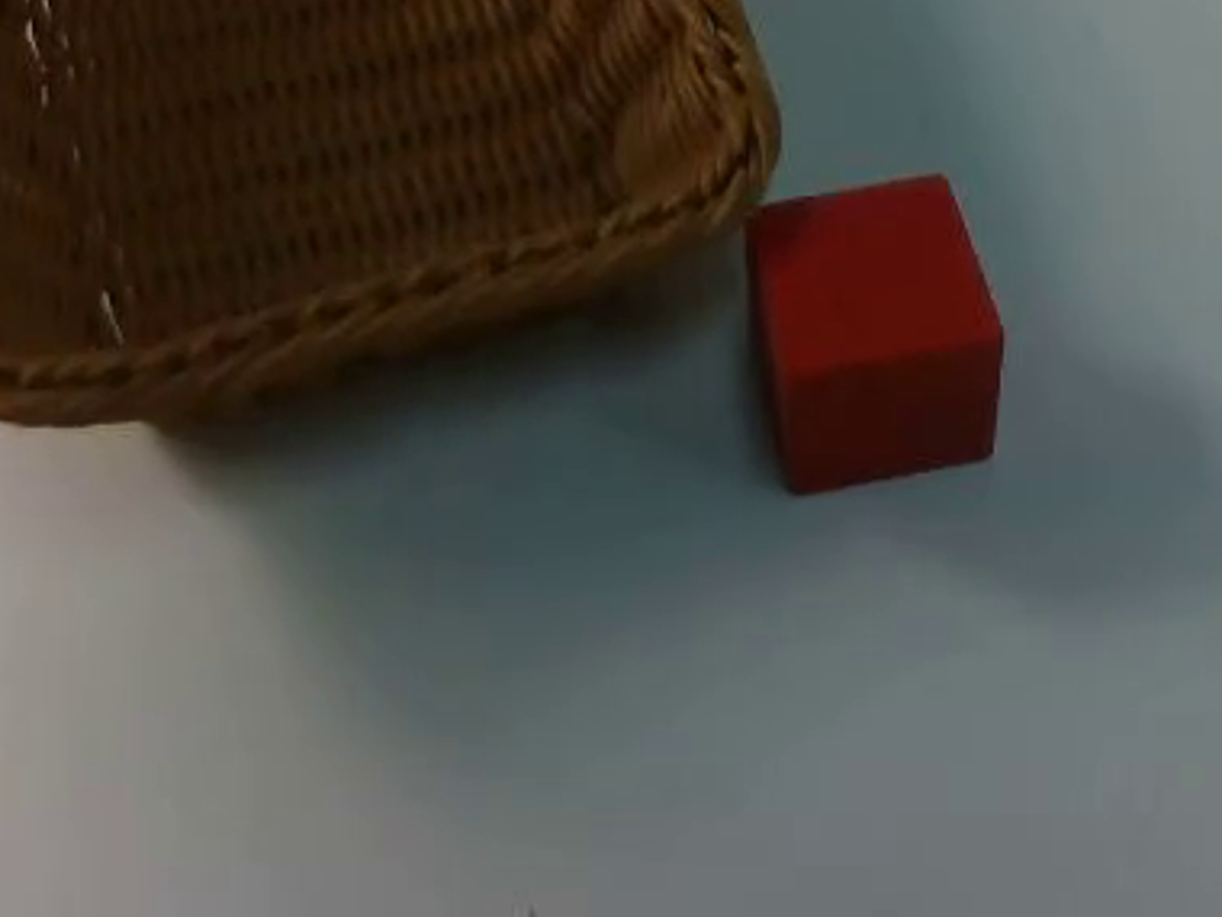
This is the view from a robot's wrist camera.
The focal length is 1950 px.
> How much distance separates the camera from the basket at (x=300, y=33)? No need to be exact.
55 cm
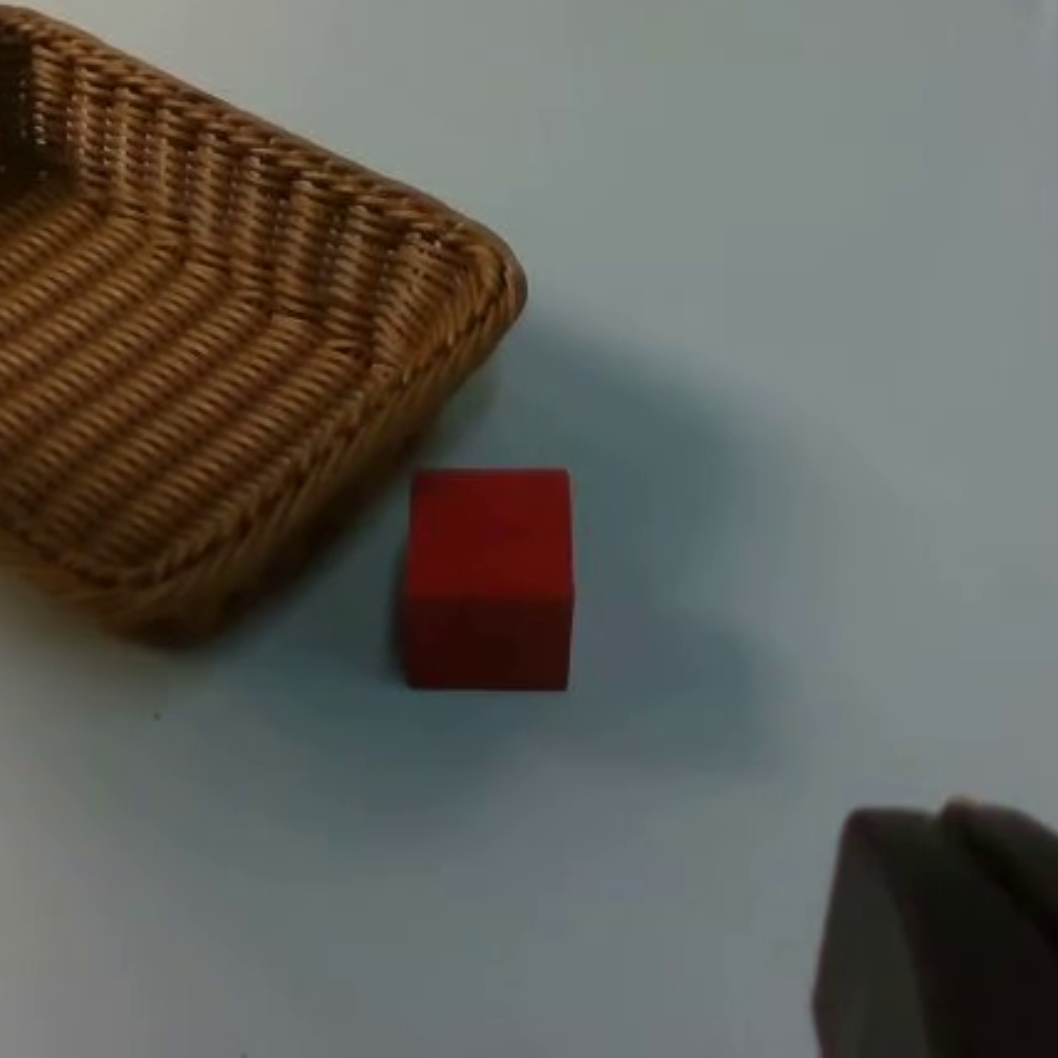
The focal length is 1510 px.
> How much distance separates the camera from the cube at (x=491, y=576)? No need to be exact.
44 cm
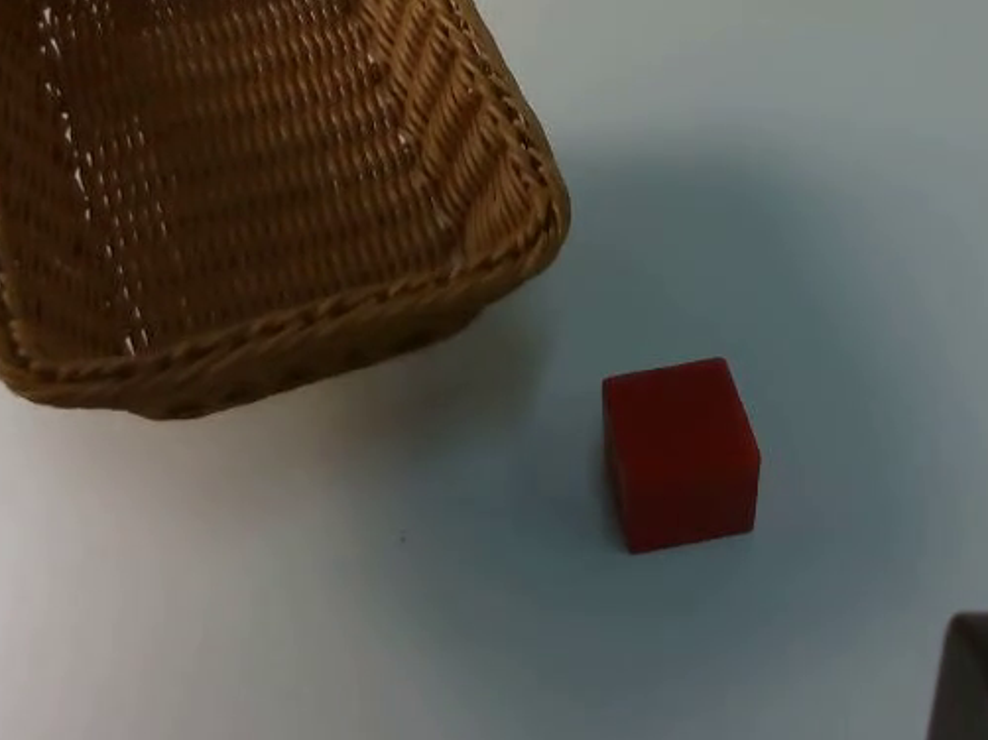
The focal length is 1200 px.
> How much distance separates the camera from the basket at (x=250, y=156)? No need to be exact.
58 cm
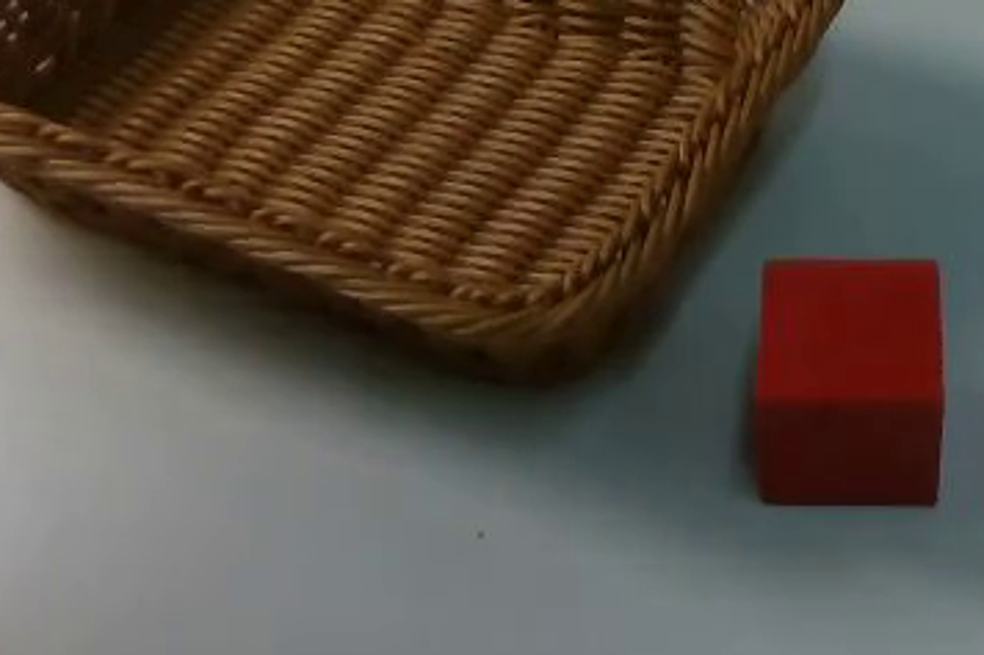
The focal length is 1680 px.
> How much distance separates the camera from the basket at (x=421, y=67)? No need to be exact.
60 cm
